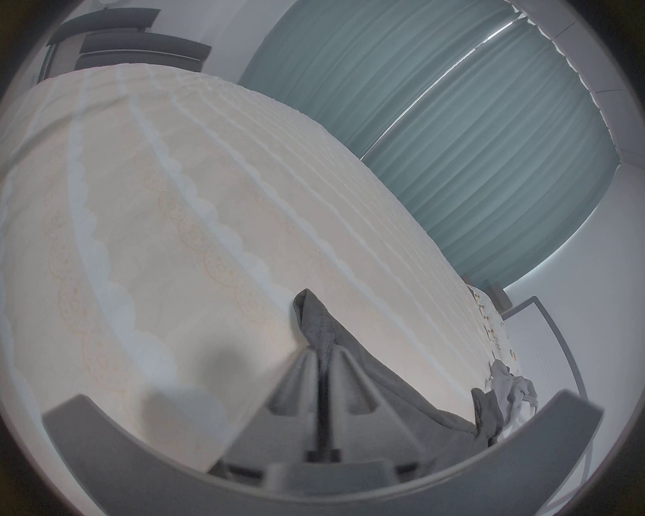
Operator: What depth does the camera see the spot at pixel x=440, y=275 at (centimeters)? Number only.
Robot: 50.5
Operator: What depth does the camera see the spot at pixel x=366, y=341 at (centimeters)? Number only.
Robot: 13.4
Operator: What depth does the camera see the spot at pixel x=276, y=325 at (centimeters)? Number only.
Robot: 9.7
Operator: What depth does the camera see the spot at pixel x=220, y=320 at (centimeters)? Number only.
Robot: 7.9
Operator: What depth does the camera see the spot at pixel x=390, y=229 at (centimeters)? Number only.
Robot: 38.1
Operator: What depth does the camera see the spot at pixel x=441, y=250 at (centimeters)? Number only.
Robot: 124.1
